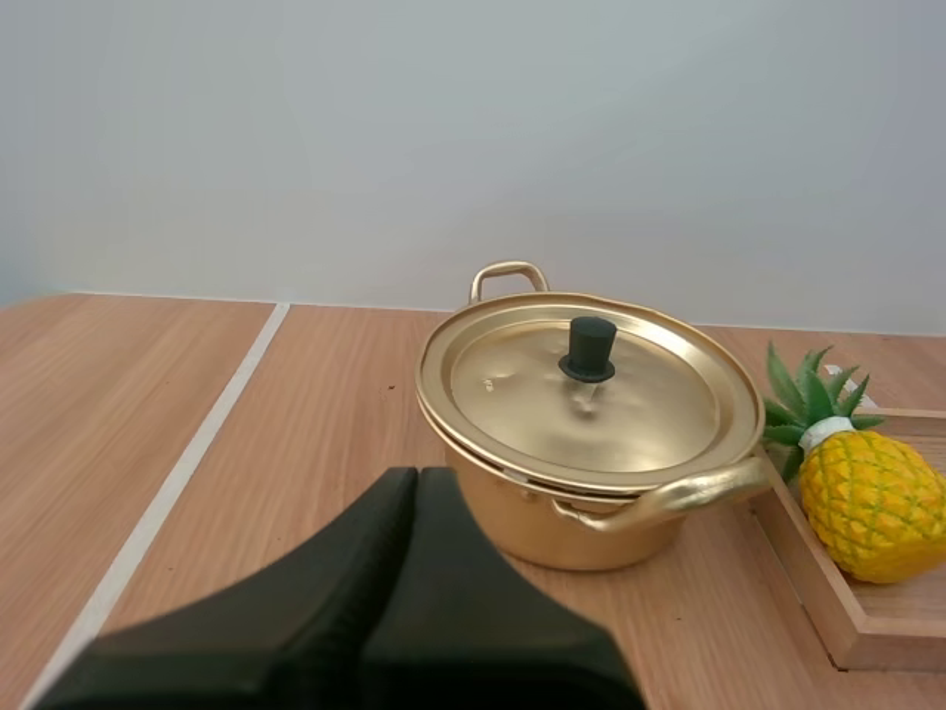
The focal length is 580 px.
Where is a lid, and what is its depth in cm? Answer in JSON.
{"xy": [580, 392], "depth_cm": 26.9}
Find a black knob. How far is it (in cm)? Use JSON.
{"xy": [586, 363], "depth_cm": 27.6}
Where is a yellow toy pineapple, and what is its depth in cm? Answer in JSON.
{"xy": [872, 494], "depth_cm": 24.6}
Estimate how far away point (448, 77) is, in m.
0.40
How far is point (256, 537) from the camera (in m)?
0.28
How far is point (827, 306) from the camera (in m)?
0.50
